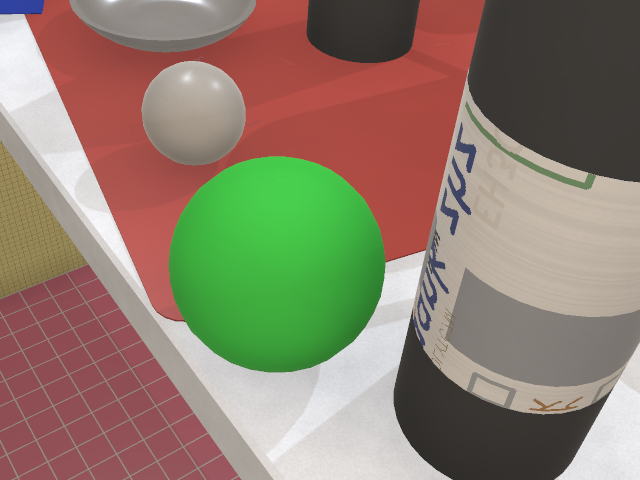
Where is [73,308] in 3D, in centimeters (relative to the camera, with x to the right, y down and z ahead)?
(-38.0, 10.6, 115.0)

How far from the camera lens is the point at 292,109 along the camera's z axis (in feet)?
1.178

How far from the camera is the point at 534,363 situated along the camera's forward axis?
178 mm

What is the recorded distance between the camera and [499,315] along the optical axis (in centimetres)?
17.4

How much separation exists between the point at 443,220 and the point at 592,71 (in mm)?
59

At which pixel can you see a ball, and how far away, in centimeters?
(277, 264), 19.9 centimeters

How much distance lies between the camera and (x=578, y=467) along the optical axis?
22.6cm

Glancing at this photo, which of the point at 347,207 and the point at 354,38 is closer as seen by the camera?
the point at 347,207

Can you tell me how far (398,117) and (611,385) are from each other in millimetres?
196

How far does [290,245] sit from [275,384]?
0.061 m

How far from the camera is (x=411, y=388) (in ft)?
0.715

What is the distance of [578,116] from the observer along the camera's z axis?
5.36 inches

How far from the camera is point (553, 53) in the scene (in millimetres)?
133

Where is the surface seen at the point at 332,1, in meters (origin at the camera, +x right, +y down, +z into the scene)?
(0.006, -0.122, 0.381)

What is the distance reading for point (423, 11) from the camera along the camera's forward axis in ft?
1.473

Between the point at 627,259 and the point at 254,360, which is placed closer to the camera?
the point at 627,259

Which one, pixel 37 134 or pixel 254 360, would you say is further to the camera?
pixel 37 134

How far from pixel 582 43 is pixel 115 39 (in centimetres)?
28.7
